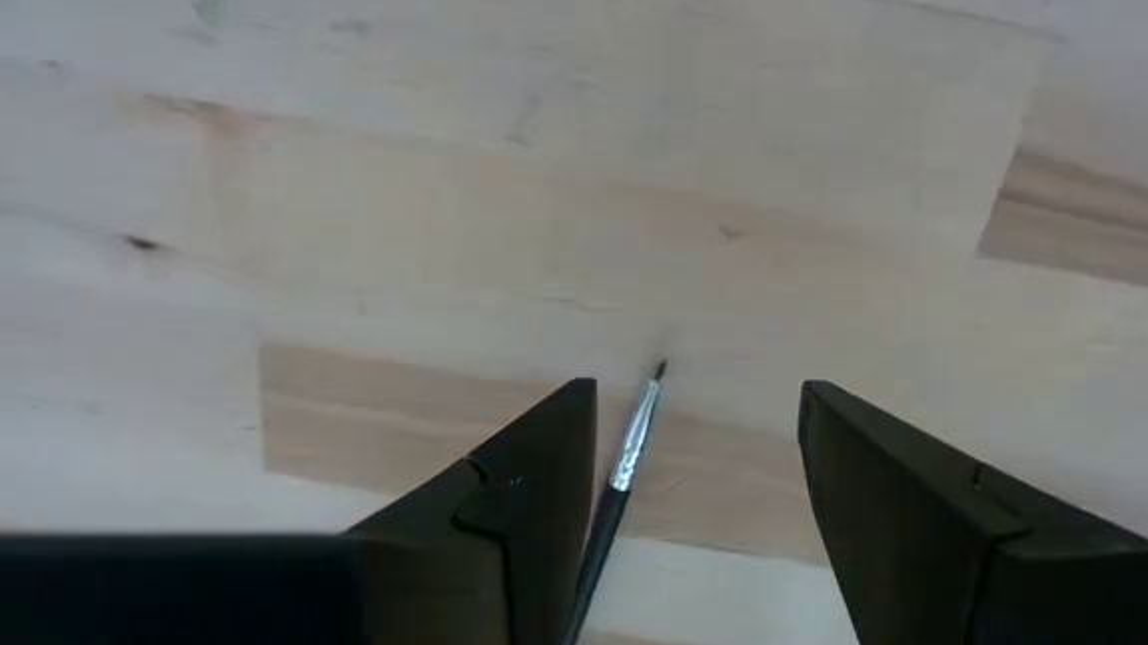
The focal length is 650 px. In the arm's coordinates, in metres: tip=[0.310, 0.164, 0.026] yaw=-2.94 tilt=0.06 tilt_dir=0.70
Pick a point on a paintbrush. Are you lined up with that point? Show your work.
Paintbrush: at (623, 456)
Going straight down, the gripper lands at: (697, 316)
Offset right in the picture ~ -0.016 m
Offset up in the picture ~ -0.037 m
Picture right, in the arm's axes = (cos(yaw), sin(yaw)) = (cos(-2.94), sin(-2.94)) = (-0.980, -0.200)
Picture up, in the arm's axes = (-sin(yaw), cos(yaw)) = (0.200, -0.980)
Move = offset right * picture right + offset up * picture up = -0.016 * (-0.980, -0.200) + (-0.037) * (0.200, -0.980) = (0.008, 0.039) m
Goal = tip + move = (0.310, 0.164) + (0.008, 0.039) = (0.318, 0.203) m
Length of the move = sqrt(0.008**2 + 0.039**2) = 0.040 m
Lined up (within 0.02 m)? 0.040 >= 0.02, so no
